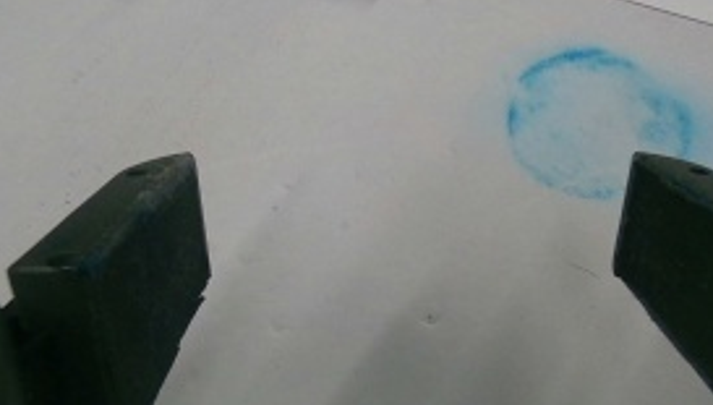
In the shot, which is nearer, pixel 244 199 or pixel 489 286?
pixel 489 286

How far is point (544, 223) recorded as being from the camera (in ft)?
0.442

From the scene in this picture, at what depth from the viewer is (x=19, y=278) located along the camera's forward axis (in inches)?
2.72

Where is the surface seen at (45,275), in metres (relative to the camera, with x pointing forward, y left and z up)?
(0.069, 0.037, -0.009)

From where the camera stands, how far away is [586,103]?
150 mm

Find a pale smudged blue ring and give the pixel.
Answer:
(591,124)

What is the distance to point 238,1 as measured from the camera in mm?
205

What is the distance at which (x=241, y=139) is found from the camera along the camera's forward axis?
0.557 ft

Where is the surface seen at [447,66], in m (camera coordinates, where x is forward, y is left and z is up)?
(0.167, -0.027, 0.040)

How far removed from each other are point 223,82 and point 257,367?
0.095 metres

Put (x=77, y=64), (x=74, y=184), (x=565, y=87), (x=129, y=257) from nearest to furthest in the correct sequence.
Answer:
(x=129, y=257) → (x=565, y=87) → (x=74, y=184) → (x=77, y=64)

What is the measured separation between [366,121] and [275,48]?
0.153 ft

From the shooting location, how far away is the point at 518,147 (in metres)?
0.148

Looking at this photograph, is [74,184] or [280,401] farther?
[74,184]

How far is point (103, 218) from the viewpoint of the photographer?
8.0cm

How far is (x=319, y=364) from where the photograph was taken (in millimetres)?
129

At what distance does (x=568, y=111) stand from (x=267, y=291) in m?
0.092

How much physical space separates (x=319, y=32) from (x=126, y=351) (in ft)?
0.444
